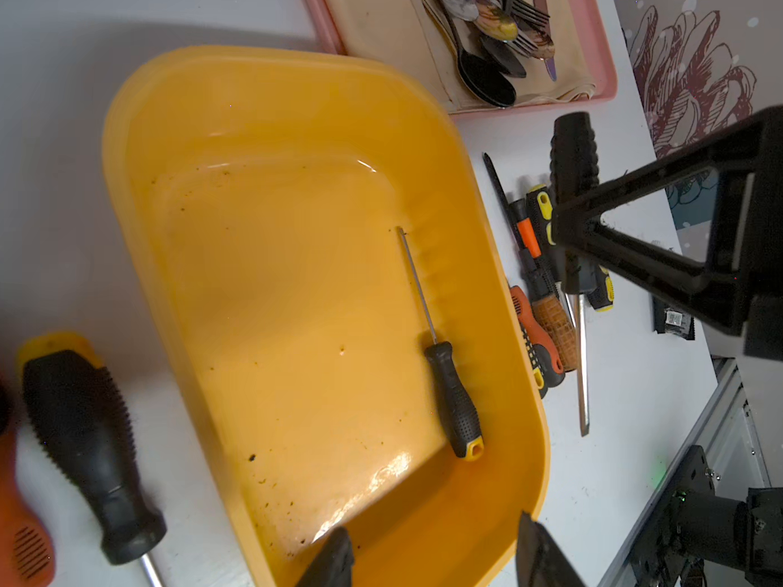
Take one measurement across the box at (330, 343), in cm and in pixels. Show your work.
True size ≈ 16.0 cm
Edges: (183, 397), (505, 281)
Size in pixels = sqrt((505 - 183)^2 + (397 - 281)^2) = 342 px
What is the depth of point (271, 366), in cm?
19.8
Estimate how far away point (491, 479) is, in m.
0.243
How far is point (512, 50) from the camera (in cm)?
33.7
